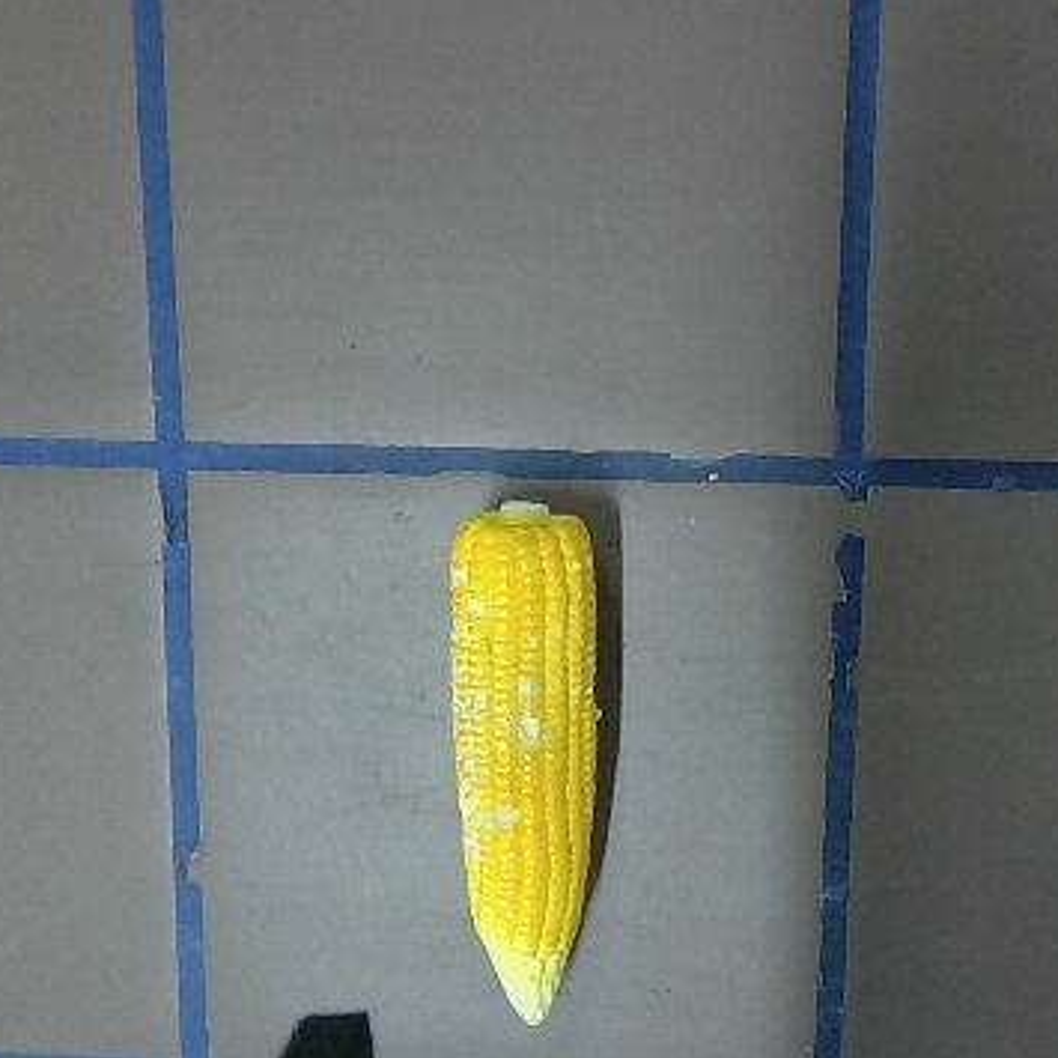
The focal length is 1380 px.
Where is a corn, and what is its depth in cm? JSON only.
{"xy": [523, 561], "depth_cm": 43.8}
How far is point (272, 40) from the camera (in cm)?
45.6
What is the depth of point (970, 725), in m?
0.489
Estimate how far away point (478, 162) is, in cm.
46.1
